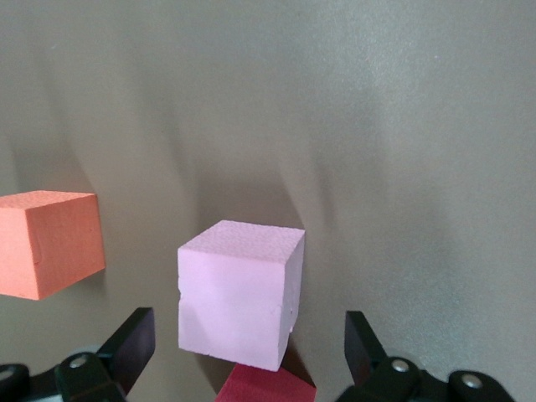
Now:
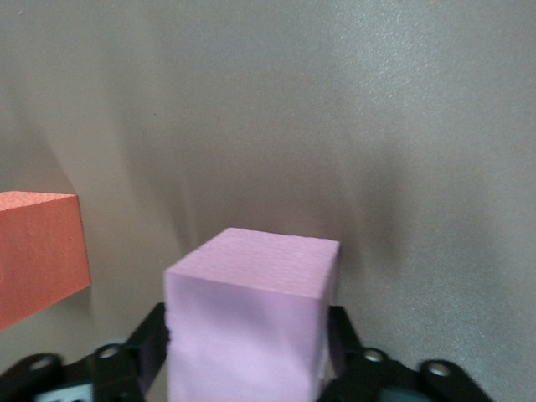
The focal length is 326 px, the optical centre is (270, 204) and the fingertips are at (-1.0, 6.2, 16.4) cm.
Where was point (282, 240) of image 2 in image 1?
[263, 229]
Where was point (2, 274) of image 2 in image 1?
[43, 255]
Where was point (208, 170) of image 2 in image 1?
[204, 175]
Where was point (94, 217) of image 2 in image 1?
[109, 212]
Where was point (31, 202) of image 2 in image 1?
[62, 199]
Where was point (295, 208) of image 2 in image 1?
[272, 205]
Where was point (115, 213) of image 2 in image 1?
[128, 208]
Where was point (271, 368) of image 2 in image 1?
[251, 315]
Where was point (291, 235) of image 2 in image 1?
[269, 226]
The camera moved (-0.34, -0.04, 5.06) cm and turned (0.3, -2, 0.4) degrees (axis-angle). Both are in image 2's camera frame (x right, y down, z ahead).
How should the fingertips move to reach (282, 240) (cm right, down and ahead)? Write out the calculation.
Match in image 1: (263, 229)
Lens distortion: small
With the camera's turn undone = (263, 229) rotated by (-0.3, 2, -0.4) degrees = (275, 231)
Parallax in y = 231 − 240 = -9 px, too small to triangulate
Estimated depth ≈ 15.9 cm
Right of the camera = (x − centre x) × depth / focal length = (282 − 270) × 15.9 / 326 = 0.6 cm
Down from the camera = (y − centre y) × depth / focal length = (240 − 204) × 15.9 / 326 = 1.8 cm
Offset = (right, down, depth) − fingertips = (0.6, 1.8, 15.9) − (-1.0, 6.2, 16.4) = (1.6, -4.4, -0.5) cm
Between the fingers? no
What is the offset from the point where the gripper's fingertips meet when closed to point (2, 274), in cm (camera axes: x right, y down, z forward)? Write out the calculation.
Match in image 1: (43, 255)
Lens distortion: small
With the camera's turn undone = (43, 255) rotated by (-0.3, 2, -0.4) degrees = (60, 257)
Parallax in x = 60 − 2 = 58 px
Pixels from centre = 60 − 270 = -210 px
Depth = (focal length × move right − pixels from centre × move ahead) / parallax = (326 × (-0.34) − (-210) × 5.06) / 58 = (-110.84 − (-1062.6)) / 58 = 951.76 / 58 = 16.4 cm
Right of the camera ≈ -13.7 cm
Down from the camera ≈ 3.5 cm
Offset = (right, down, depth) − fingertips = (-13.7, 3.5, 16.4) − (-1.0, 6.2, 16.4) = (-12.7, -2.7, 0.0) cm
Between the fingers? no
